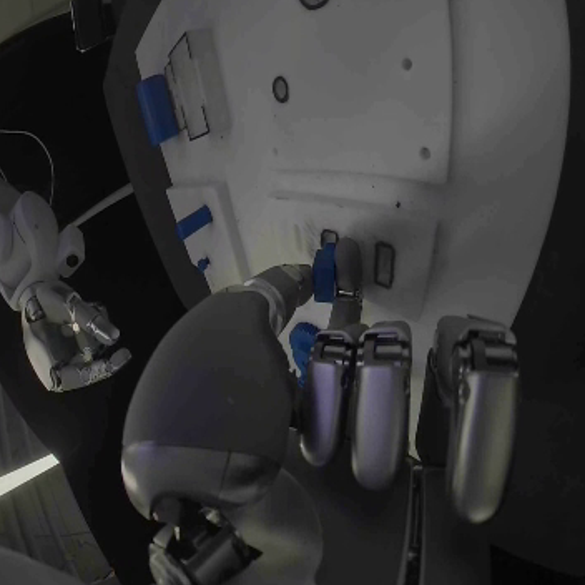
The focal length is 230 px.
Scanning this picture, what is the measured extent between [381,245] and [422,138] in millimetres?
50

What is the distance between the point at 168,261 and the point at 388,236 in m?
0.56

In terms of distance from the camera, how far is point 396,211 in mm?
105

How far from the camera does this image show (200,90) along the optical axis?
132 millimetres

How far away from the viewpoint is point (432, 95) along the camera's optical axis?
0.06 meters

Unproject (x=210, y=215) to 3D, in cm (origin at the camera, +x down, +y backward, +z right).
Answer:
(-6.3, -21.4, -8.3)

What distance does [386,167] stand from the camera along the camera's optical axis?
3.63 inches

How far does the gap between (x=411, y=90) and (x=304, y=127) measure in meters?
0.06

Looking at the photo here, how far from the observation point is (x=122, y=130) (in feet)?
1.25

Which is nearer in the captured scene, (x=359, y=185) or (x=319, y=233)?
(x=359, y=185)

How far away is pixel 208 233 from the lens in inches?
9.40

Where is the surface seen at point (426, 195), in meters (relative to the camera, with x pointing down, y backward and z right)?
(-0.038, -0.093, 0.064)

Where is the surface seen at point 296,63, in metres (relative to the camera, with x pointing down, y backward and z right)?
(-0.096, -0.095, 0.002)

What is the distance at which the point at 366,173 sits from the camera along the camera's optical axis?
0.10 metres

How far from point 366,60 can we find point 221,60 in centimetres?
11.6

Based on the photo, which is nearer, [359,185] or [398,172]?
[398,172]

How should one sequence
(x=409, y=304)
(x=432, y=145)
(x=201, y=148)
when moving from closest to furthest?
(x=432, y=145) → (x=409, y=304) → (x=201, y=148)

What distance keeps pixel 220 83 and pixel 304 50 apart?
0.274ft

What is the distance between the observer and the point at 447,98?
0.06m

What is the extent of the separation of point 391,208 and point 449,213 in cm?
3.0

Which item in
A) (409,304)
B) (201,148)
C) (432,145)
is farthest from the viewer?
(201,148)

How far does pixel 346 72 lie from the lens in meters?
0.08

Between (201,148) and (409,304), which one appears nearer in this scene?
(409,304)
